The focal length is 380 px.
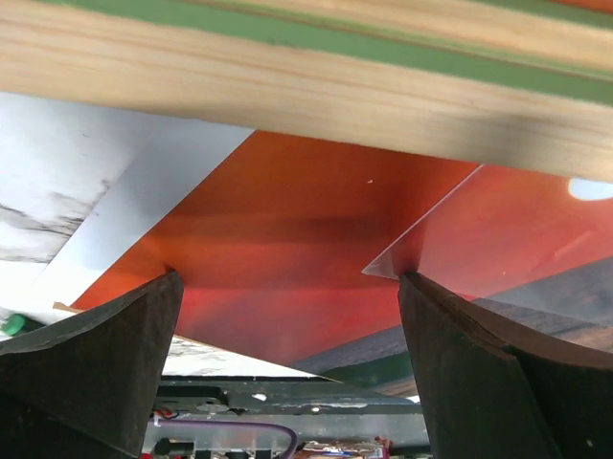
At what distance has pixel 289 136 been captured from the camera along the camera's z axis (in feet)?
0.297

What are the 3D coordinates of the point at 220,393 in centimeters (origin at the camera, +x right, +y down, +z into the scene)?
(-7.7, 14.0, 32.8)

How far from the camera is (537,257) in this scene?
0.136 meters

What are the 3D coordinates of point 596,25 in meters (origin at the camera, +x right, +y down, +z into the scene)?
(0.054, -0.039, 0.070)

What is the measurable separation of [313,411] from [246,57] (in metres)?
0.388

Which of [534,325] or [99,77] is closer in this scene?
[99,77]

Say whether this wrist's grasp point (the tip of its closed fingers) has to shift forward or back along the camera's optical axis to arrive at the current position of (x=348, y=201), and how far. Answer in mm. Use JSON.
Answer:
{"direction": "back", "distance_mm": 40}

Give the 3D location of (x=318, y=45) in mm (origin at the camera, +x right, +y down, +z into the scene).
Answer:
(2, -35, 69)

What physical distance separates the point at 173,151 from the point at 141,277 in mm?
75

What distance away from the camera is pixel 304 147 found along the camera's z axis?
0.305 feet

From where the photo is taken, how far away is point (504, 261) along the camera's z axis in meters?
0.138

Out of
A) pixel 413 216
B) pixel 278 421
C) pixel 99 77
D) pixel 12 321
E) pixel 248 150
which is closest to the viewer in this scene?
pixel 99 77

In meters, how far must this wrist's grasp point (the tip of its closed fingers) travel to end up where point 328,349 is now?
0.089

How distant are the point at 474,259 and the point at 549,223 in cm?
2.7

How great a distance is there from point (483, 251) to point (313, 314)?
0.082 meters

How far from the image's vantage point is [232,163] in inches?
3.85

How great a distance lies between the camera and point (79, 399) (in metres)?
0.080

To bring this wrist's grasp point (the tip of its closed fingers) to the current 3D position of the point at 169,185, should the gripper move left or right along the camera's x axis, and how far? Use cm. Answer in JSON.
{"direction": "left", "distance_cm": 3.3}

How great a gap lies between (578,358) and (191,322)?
165mm

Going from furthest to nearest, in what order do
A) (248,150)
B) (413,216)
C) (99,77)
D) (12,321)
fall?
(12,321), (413,216), (248,150), (99,77)

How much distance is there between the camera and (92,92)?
2.98 inches

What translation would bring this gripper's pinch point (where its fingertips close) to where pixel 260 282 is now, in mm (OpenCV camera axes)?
(-14, 1, 4)

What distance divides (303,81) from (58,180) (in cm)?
7.7

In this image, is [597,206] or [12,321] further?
[12,321]

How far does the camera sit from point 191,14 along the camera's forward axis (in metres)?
0.067

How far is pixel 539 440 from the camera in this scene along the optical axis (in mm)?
64

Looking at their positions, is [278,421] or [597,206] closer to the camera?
[597,206]
